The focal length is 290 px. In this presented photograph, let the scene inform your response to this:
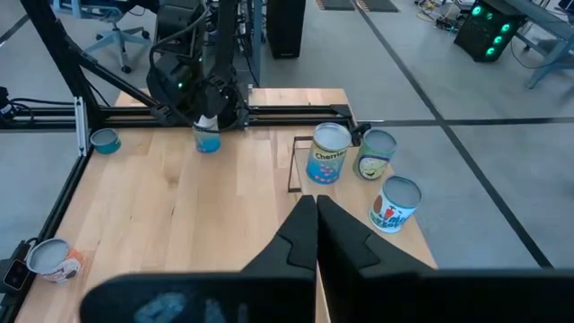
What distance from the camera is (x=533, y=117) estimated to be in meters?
2.514

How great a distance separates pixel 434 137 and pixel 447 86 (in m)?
0.827

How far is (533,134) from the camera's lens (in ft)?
7.712

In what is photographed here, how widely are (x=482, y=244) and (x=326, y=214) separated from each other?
1960mm

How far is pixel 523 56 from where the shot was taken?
125.28 inches

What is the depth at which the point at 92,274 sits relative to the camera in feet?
1.835

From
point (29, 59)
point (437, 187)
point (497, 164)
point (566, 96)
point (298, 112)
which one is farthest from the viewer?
point (566, 96)

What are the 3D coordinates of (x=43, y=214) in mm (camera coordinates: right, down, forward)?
(-1239, 288, 1473)

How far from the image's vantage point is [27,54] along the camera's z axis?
2.518 meters

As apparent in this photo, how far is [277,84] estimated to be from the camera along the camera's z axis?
8.262 ft

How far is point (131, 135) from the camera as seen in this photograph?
2.670 ft

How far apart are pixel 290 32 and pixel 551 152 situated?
2285 mm

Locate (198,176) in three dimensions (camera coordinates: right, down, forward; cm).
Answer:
(-22.0, 4.5, 73.5)

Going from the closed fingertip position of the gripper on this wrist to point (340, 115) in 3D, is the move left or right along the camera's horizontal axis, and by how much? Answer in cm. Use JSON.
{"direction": "right", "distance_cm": 15.9}

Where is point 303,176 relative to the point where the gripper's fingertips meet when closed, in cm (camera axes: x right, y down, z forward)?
(2.4, 1.6, 46.7)

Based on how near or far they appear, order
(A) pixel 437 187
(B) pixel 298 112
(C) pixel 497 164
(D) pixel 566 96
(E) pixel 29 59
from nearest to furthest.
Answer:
(B) pixel 298 112, (A) pixel 437 187, (C) pixel 497 164, (E) pixel 29 59, (D) pixel 566 96

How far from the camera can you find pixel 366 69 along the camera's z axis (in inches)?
111.73

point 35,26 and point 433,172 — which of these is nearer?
point 35,26

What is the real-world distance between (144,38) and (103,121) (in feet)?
7.477

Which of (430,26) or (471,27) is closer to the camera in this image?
(471,27)

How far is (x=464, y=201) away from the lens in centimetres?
183.4

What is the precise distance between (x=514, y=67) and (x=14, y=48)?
4879 mm

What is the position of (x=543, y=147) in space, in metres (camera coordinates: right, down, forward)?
(2.012, -0.085, 2.246)

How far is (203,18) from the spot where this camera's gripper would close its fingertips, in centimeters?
49.8

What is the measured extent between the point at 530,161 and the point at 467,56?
5.177 feet

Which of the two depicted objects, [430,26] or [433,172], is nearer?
[433,172]

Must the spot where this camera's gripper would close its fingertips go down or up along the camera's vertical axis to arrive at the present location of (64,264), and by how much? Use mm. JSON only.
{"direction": "down", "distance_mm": 174}
